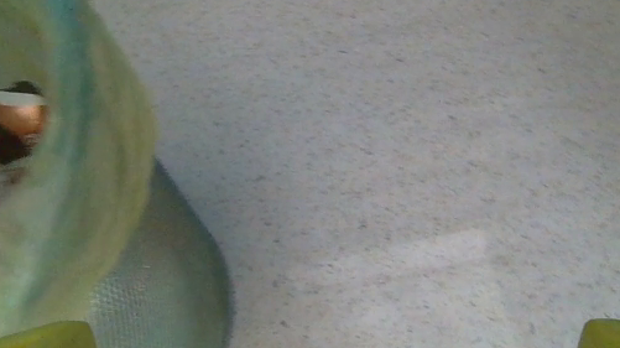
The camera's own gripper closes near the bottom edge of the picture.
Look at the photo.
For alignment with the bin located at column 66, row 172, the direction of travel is left.
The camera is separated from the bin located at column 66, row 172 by 13.2 cm.
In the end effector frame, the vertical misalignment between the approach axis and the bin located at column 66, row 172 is 1.2 cm up.
